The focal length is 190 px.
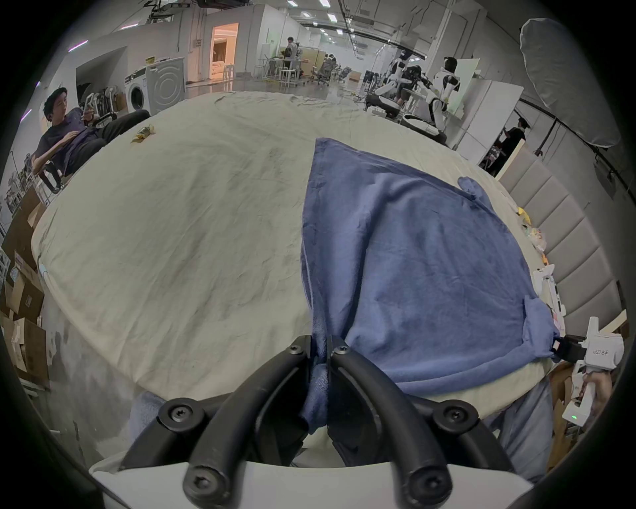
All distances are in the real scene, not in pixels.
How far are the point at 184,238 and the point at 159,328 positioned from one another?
0.352 feet

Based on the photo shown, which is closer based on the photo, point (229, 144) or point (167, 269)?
point (167, 269)

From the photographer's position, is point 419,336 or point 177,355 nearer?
point 177,355

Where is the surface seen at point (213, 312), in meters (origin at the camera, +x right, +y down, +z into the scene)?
(-0.097, 0.053, 0.153)

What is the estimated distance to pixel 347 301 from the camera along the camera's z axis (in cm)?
17.6

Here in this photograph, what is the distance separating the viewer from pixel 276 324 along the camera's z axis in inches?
6.30

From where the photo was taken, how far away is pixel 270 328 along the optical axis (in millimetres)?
157

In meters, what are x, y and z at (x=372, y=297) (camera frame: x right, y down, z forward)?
(0.056, 0.043, 0.187)

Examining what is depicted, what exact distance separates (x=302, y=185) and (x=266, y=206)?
2.90 inches

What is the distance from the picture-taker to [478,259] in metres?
0.280

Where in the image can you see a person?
[68,134]

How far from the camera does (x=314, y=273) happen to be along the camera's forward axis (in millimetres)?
187

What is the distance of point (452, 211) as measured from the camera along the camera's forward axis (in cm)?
35.3

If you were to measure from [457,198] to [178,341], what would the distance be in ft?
1.976

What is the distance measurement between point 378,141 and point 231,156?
42.9 centimetres

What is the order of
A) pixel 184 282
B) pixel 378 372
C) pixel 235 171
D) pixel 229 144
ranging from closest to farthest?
1. pixel 378 372
2. pixel 184 282
3. pixel 235 171
4. pixel 229 144

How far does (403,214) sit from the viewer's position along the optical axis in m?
0.285

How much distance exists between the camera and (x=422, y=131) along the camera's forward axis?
6.624 ft
